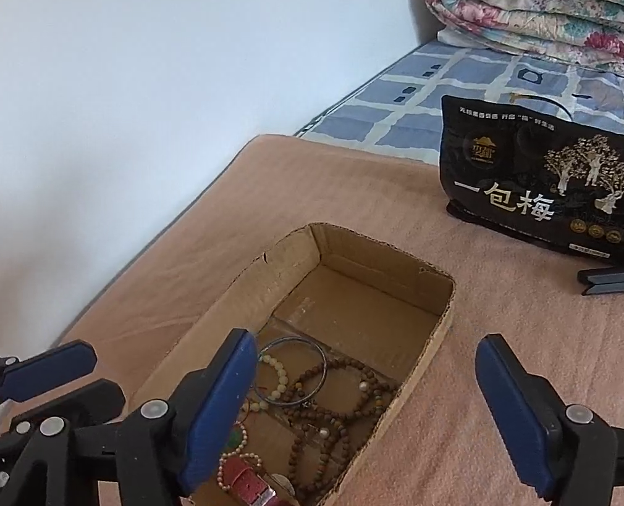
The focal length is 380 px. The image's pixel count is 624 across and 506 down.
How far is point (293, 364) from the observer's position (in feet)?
1.107

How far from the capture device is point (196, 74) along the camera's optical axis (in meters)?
0.497

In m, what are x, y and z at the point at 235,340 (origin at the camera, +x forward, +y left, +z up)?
(0.114, 0.024, -0.027)

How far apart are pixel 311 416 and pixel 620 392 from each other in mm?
269

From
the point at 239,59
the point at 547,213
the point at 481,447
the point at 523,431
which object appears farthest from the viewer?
the point at 239,59

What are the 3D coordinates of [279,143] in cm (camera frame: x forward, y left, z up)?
(59.7, 5.5, 17.6)

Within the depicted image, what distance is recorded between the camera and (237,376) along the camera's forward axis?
10.4 cm

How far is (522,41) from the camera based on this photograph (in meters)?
0.750

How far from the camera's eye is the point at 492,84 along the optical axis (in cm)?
67.6

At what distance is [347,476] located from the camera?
0.693 feet

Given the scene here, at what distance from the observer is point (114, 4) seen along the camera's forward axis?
35.6 cm

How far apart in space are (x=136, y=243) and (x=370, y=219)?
1.101ft

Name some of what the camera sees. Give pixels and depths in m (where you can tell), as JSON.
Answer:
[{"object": "red-strap watch", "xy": [257, 481], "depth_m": 0.215}, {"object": "open cardboard box", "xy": [421, 293], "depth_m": 0.333}, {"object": "black snack bag", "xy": [551, 187], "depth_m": 0.312}, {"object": "silver bangle", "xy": [297, 348]}, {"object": "folded floral quilt", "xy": [563, 3], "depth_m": 0.618}]

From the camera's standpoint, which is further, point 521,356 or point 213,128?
point 213,128

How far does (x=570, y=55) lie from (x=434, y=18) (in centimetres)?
44.3

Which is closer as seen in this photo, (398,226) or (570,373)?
(570,373)

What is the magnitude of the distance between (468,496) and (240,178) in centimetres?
50.5

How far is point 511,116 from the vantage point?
30.1 cm
